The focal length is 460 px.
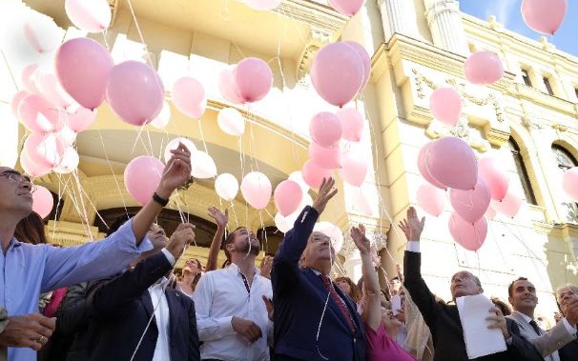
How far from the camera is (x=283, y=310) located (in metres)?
2.54

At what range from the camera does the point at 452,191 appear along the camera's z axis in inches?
177

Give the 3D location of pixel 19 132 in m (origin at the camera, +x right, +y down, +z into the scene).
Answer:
(-3.57, -0.63, 6.18)

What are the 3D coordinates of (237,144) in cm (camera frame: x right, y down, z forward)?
(-88, -62, 797)

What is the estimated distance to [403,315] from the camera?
4.11 meters

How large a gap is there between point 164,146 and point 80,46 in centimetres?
453

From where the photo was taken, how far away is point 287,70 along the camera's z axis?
327 inches

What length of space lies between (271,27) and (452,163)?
16.7 ft

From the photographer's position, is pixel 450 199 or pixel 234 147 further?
pixel 234 147

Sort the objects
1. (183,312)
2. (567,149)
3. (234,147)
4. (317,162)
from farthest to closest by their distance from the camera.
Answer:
1. (567,149)
2. (234,147)
3. (317,162)
4. (183,312)

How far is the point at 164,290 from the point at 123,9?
20.5ft

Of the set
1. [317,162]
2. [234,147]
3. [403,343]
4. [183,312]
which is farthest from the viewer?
[234,147]

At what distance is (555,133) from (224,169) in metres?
9.27

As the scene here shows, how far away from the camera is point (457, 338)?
3.05 meters

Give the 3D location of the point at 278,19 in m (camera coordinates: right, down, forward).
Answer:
(-0.17, -2.71, 7.81)

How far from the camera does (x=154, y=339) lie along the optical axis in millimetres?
2340

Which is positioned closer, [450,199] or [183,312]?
[183,312]

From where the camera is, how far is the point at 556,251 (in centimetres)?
975

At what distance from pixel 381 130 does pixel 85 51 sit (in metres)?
5.89

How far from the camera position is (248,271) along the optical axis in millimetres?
3293

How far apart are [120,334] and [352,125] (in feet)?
12.6

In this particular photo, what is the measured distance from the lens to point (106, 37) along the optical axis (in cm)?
717

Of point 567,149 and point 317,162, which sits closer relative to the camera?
point 317,162
